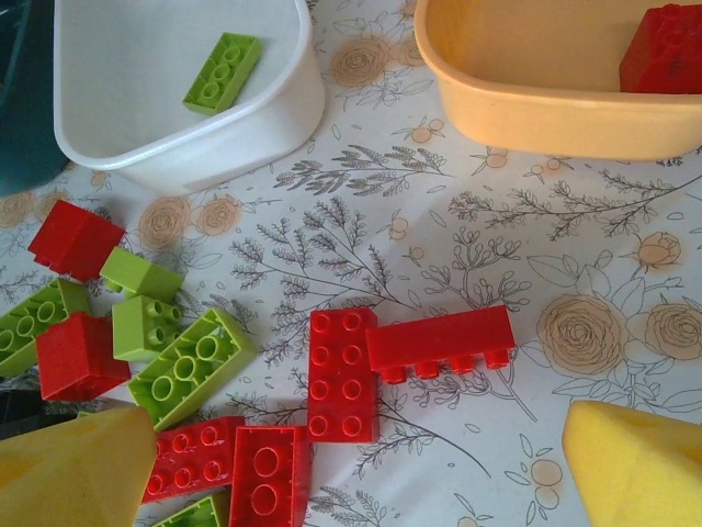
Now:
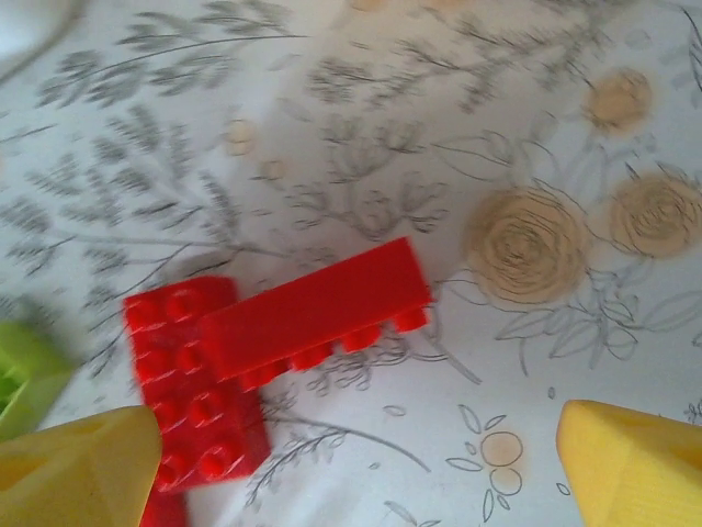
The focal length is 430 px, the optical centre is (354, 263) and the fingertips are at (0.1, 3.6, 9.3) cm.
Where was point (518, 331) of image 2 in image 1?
[569, 390]
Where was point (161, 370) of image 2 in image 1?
[328, 359]
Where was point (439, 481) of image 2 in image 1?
[496, 486]
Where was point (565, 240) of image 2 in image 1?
[610, 335]
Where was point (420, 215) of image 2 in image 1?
[511, 300]
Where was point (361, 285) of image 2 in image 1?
[472, 329]
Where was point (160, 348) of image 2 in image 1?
[330, 345]
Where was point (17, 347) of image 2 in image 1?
[232, 329]
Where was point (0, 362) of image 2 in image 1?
[225, 335]
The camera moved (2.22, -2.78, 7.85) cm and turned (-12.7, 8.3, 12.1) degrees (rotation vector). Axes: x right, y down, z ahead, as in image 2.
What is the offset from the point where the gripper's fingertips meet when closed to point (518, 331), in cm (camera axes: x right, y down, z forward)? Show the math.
Match in image 1: (569, 390)
Lens distortion: small
With the camera's turn undone = (569, 390) rotated by (12.7, -8.3, -12.1) degrees = (501, 250)
Shift in y = 250 - 331 = -81 px
Pixels from centre = 250 - 263 = -13 px
Depth = (focal length * move down - pixels from centre * move ahead) / shift = (430 * (-2.78) - (-13) * 7.85) / (-81) = (-1195.4 - (-102.05)) / (-81) = -1093.35 / (-81) = 13.5 cm
Right of the camera = (x - centre x) * depth / focal length = (518 - 354) * 13.5 / 430 = 5.1 cm
Down from the camera = (y - centre y) * depth / focal length = (331 - 263) * 13.5 / 430 = 2.1 cm
Offset = (right, down, depth) - fingertips = (5.1, 2.1, 13.5) - (0.1, 3.6, 9.3) = (5.0, -1.5, 4.2) cm
Between the fingers? no
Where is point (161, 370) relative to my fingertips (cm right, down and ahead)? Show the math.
Match in image 1: (328, 359)
Lens distortion: small
With the camera's turn undone = (328, 359) rotated by (12.7, -8.3, -12.1) degrees = (277, 273)
Shift in x = 277 - 161 = 116 px
Pixels from centre = 277 - 354 = -77 px
Depth = (focal length * move right - pixels from centre * move ahead) / shift = (430 * 2.22 - (-77) * 7.85) / 116 = (954.6 - (-604.45)) / 116 = 1559.05 / 116 = 13.4 cm
Right of the camera = (x - centre x) * depth / focal length = (161 - 354) * 13.4 / 430 = -6.0 cm
Down from the camera = (y - centre y) * depth / focal length = (370 - 263) * 13.4 / 430 = 3.3 cm
Offset = (right, down, depth) - fingertips = (-6.0, 3.3, 13.4) - (0.1, 3.6, 9.3) = (-6.1, -0.3, 4.1) cm
Between the fingers? no
